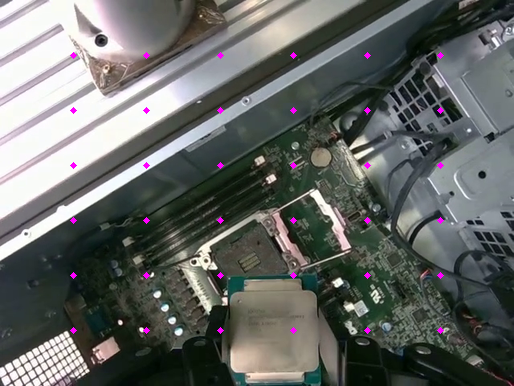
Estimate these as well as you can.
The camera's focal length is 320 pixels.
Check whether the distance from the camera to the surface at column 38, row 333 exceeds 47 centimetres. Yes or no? no
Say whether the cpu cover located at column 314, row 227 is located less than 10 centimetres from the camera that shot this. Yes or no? no
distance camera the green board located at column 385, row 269 Approximately 31.0 centimetres.
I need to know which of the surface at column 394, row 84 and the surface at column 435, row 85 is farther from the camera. the surface at column 394, row 84
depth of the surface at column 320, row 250 Maybe 31.2 centimetres.
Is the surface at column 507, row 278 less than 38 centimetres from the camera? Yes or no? yes
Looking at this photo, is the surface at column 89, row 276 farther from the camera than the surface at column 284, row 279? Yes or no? yes
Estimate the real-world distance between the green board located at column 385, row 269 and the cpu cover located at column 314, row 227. About 8.0 centimetres apart.
